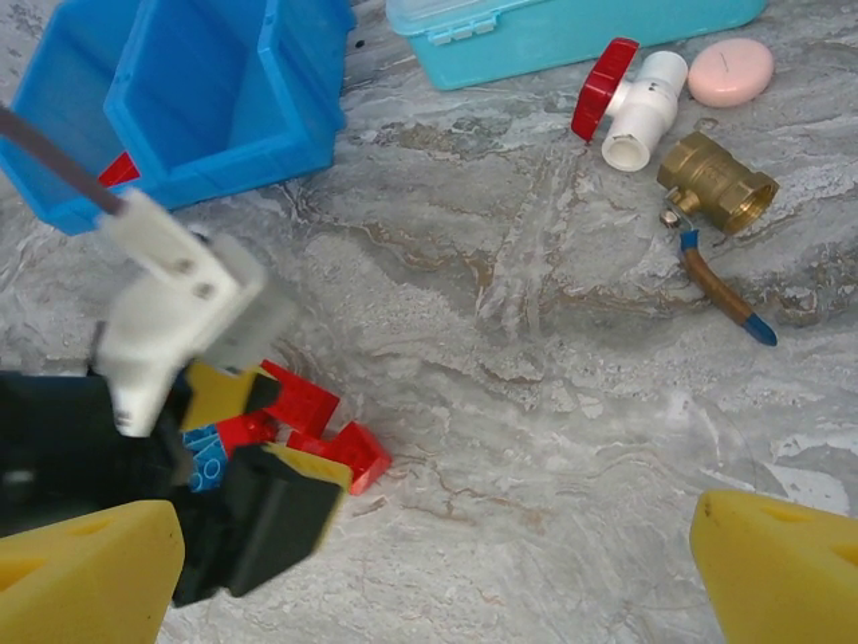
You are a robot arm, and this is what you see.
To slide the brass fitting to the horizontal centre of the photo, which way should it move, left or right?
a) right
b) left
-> b)
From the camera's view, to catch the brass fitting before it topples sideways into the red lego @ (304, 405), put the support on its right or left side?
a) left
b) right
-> a)
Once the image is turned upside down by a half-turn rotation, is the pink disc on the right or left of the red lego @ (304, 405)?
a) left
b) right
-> a)
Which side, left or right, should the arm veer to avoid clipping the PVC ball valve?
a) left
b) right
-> a)
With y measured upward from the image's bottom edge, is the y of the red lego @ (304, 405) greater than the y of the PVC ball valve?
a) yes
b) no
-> b)
